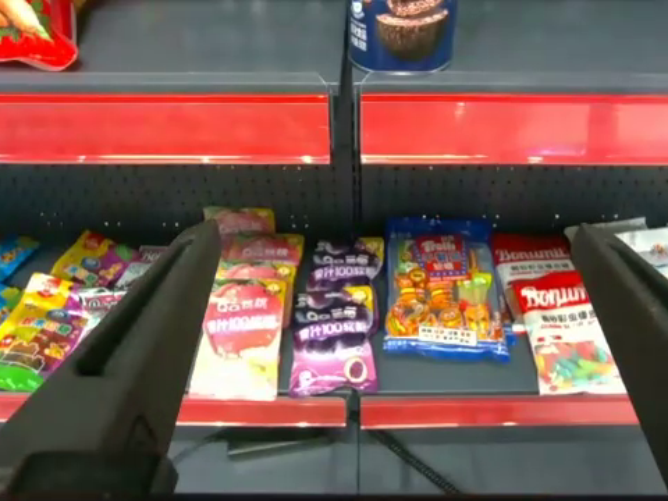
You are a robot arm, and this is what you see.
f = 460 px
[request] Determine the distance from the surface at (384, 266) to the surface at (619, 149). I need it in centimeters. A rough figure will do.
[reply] approx. 45 centimetres
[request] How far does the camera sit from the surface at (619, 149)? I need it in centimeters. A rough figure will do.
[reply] approx. 26 centimetres
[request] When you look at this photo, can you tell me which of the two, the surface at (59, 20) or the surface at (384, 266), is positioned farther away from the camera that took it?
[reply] the surface at (384, 266)
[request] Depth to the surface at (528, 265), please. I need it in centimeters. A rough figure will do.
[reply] approx. 66 centimetres
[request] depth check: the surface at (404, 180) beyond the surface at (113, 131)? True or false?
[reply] true
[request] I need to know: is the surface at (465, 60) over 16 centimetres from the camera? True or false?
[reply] true
